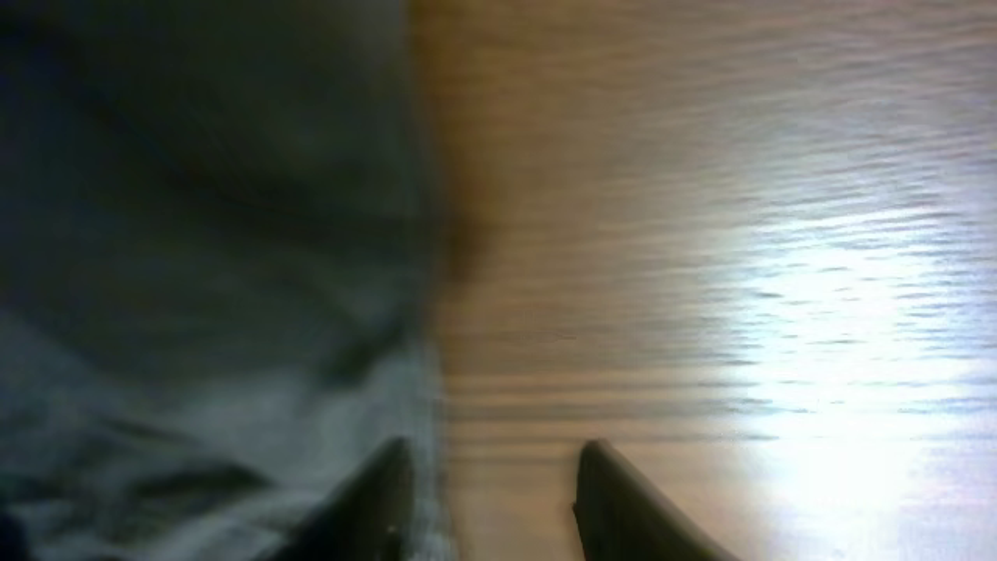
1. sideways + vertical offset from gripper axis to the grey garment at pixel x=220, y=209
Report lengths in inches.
Left 2.5 inches, up 1.5 inches
